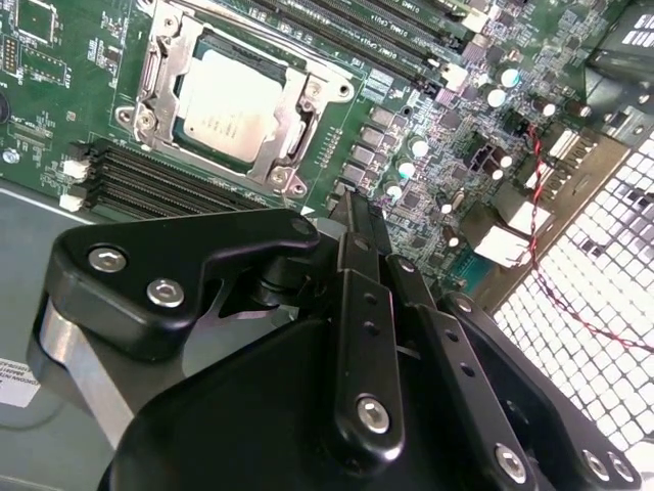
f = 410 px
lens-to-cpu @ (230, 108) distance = 18.9 cm
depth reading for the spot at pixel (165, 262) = 7.8 cm
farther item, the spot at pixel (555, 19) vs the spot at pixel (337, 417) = the spot at pixel (555, 19)
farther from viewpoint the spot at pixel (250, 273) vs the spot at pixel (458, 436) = the spot at pixel (250, 273)
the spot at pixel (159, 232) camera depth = 8.5 cm
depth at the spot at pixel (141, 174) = 21.5 cm
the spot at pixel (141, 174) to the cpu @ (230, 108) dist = 6.5 cm
